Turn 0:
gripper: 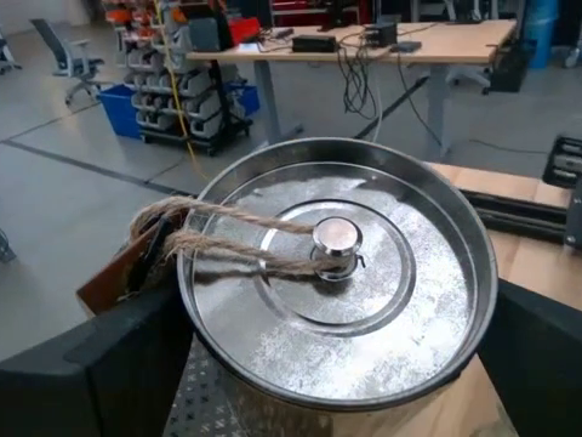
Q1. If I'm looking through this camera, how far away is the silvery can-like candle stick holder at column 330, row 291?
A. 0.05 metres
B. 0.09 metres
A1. B

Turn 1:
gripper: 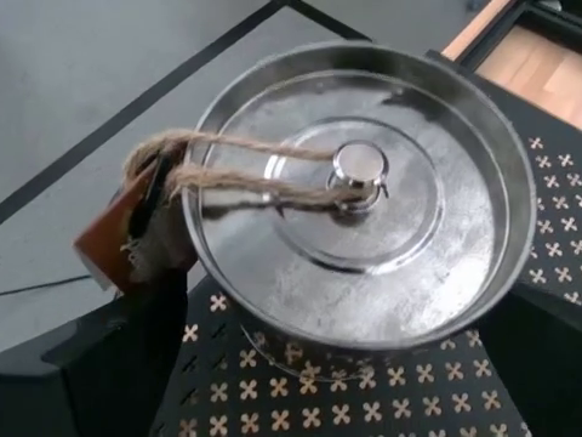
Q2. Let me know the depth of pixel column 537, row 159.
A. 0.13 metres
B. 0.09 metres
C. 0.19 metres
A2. C

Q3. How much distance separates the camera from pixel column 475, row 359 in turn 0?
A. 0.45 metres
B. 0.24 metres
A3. A

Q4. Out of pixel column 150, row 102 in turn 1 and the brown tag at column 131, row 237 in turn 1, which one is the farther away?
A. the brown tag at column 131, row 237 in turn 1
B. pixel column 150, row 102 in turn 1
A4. B

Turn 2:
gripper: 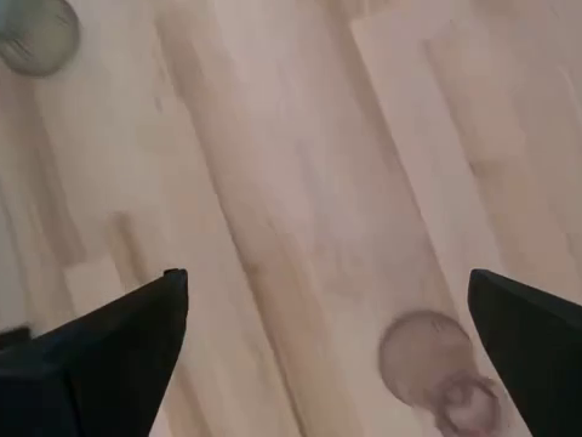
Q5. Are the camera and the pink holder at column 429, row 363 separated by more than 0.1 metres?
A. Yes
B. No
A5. A

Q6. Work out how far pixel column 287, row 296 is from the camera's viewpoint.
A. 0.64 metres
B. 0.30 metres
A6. B

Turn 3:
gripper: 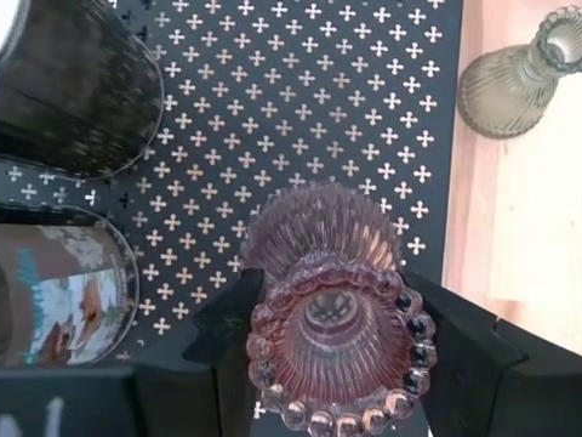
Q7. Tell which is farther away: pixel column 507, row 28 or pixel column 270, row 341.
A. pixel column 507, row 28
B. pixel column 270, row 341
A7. A

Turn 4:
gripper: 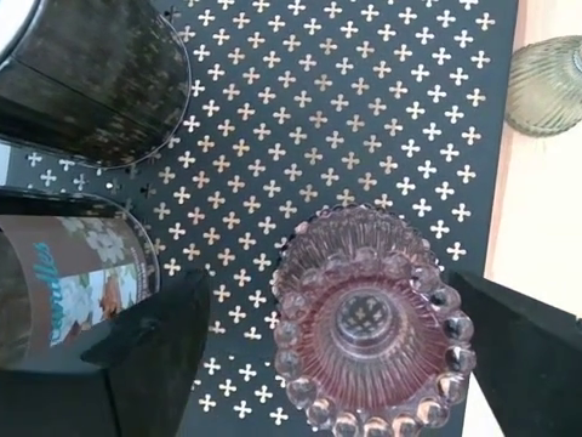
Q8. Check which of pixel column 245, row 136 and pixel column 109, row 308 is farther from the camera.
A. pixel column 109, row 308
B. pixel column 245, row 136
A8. B

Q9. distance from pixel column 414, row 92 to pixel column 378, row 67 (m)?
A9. 0.02 metres

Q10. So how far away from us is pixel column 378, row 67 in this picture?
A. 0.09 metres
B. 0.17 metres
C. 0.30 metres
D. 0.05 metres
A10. B

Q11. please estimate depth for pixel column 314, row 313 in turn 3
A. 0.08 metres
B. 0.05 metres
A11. A

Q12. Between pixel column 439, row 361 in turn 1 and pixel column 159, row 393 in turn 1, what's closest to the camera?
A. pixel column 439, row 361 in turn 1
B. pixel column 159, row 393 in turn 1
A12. B

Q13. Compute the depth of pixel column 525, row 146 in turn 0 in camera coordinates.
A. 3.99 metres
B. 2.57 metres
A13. B

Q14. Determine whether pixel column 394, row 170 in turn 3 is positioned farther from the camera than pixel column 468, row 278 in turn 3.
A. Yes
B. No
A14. B

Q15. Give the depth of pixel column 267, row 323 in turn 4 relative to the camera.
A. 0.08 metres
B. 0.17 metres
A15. B

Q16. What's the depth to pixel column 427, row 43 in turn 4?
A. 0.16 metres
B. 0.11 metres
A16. A

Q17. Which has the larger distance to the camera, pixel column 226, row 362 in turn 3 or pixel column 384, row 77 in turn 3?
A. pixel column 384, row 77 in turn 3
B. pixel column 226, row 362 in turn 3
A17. A

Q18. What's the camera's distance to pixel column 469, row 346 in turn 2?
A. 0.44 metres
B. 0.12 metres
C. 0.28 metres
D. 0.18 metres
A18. C

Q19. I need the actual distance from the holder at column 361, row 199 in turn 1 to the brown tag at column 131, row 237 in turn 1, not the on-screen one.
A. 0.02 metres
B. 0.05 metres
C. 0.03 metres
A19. B

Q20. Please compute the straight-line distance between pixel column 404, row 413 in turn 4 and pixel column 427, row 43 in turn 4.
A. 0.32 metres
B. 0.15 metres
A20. B

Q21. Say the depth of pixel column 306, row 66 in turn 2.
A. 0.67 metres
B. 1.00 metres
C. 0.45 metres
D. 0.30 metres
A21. D

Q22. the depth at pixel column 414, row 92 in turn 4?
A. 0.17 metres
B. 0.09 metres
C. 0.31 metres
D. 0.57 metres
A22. A

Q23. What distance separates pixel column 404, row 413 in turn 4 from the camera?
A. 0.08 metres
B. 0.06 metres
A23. A

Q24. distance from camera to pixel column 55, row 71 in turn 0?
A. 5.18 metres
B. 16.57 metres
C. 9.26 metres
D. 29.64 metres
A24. A

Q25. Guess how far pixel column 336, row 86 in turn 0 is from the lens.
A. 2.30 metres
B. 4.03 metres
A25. B

